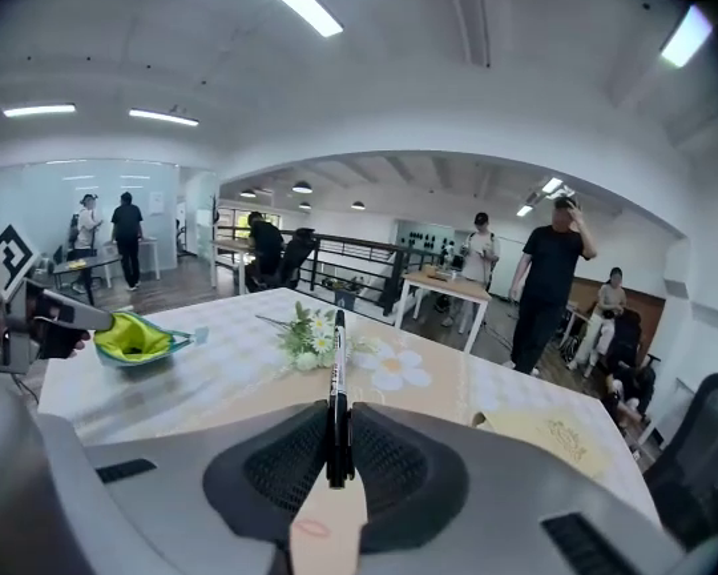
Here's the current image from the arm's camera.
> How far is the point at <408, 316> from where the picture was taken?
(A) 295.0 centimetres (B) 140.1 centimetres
(A)
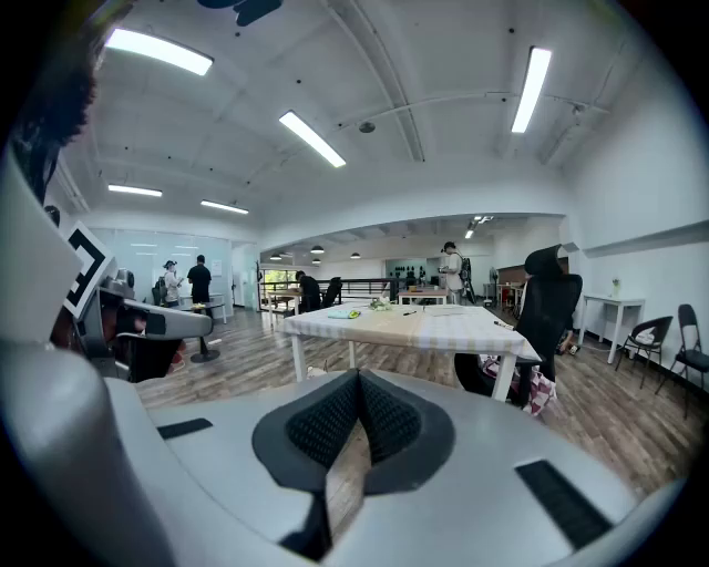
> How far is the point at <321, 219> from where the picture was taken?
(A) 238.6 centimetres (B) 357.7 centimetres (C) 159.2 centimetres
(B)
